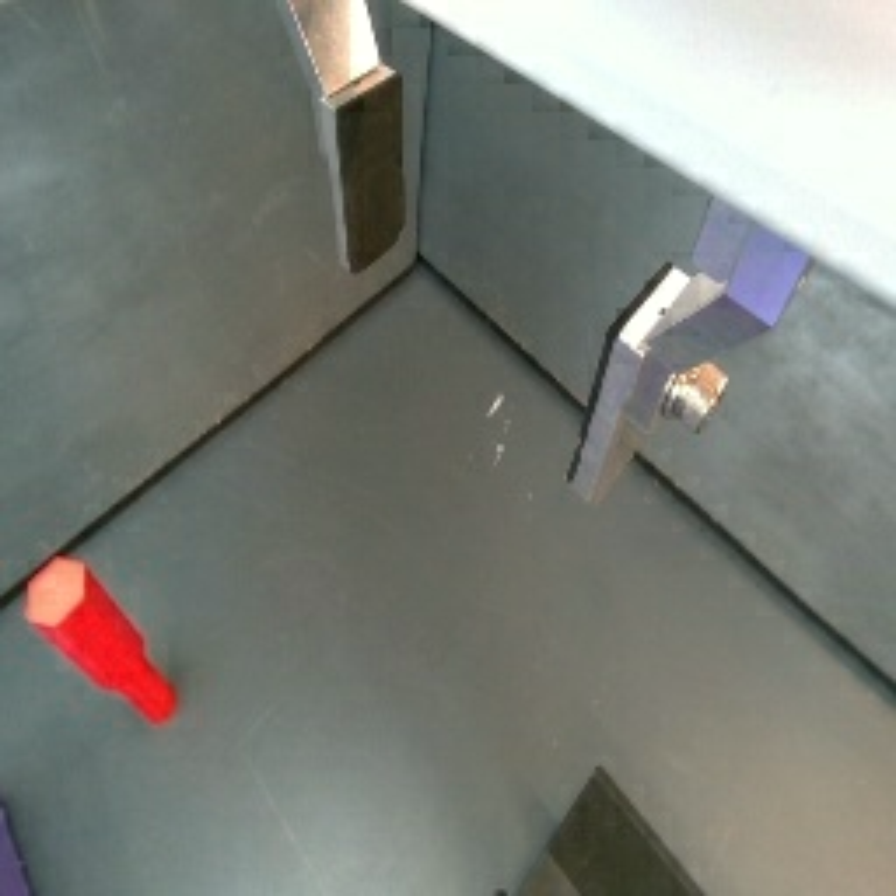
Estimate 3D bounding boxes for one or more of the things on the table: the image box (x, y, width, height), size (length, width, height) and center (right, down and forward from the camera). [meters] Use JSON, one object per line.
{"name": "red plastic peg", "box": [24, 556, 154, 168], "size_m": [0.022, 0.019, 0.100], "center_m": [-0.147, 0.071, 0.241]}

